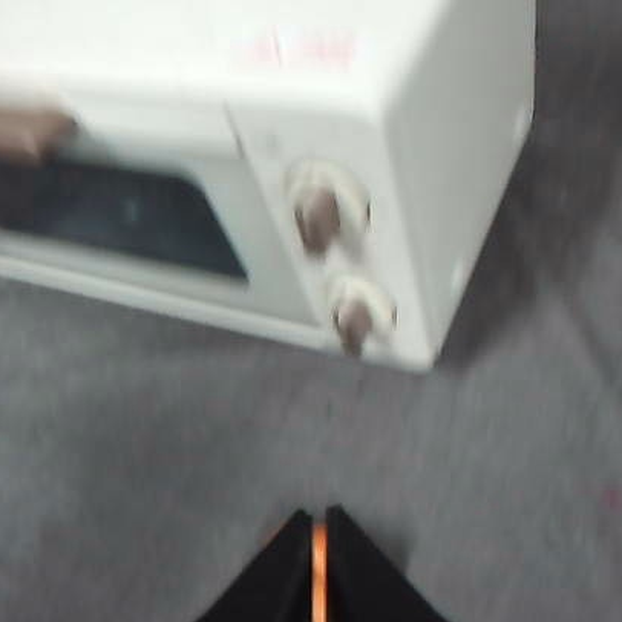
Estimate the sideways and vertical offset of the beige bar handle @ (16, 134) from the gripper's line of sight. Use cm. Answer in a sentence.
I'd say 12.6 centimeters to the left and 5.7 centimeters up.
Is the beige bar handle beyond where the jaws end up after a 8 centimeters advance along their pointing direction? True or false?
True
